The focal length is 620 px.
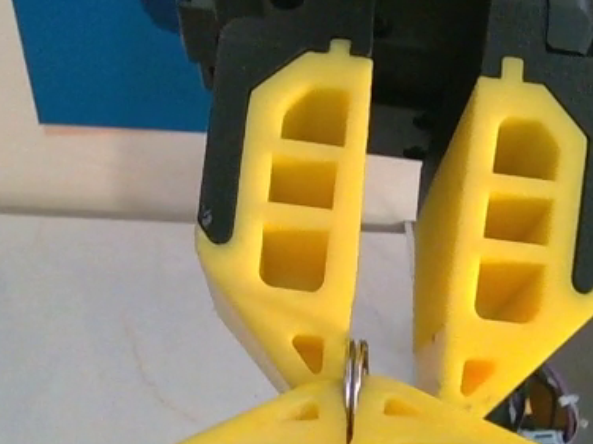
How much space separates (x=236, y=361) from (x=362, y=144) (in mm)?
603

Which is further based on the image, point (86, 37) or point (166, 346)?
point (86, 37)

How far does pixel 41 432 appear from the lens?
0.61m

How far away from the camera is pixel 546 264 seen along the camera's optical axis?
10.1cm

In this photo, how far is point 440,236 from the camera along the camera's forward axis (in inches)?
4.67

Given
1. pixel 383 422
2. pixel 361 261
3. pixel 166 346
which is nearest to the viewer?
pixel 383 422

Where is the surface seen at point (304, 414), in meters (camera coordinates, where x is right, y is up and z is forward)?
(0.001, -0.025, 0.084)

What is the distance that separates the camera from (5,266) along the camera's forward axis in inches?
31.46

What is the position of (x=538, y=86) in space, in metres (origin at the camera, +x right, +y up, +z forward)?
(0.042, 0.024, 0.105)

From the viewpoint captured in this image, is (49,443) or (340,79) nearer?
(340,79)

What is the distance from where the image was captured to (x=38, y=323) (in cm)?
72.3

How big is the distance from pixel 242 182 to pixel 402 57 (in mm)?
51

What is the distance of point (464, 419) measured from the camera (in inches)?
3.02

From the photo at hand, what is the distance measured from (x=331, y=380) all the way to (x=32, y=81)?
813mm

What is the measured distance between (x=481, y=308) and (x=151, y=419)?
22.28 inches

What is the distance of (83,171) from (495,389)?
33.15 inches

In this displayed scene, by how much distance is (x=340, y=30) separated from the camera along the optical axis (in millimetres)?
110

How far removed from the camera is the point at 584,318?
10.1 centimetres

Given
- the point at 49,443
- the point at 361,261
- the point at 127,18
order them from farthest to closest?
the point at 361,261 → the point at 127,18 → the point at 49,443

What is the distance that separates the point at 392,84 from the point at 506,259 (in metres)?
0.06

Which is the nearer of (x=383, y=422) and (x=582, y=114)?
(x=383, y=422)

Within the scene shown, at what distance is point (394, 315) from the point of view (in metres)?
0.73

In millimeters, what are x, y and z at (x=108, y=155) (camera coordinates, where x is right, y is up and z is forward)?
(-253, 91, 856)
